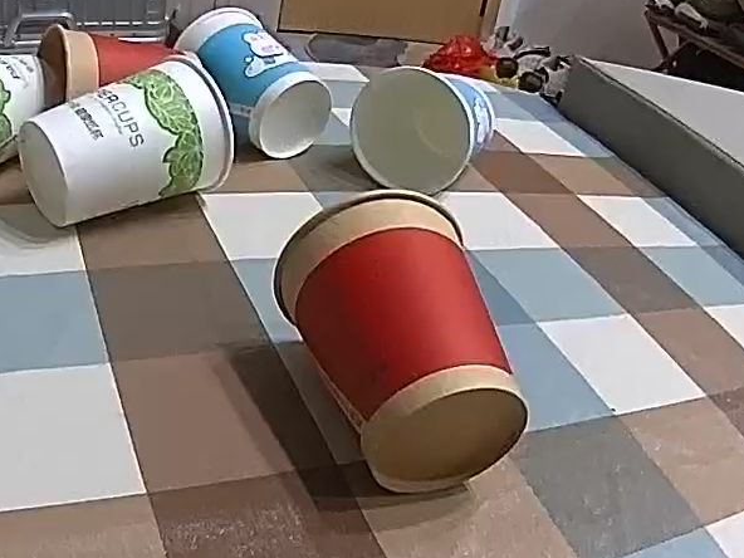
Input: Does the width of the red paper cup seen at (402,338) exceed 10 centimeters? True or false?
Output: false
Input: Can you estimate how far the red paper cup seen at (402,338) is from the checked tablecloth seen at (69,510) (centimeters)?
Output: approximately 10.9 centimeters
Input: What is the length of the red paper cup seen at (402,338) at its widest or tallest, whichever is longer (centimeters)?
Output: approximately 9.9 centimeters
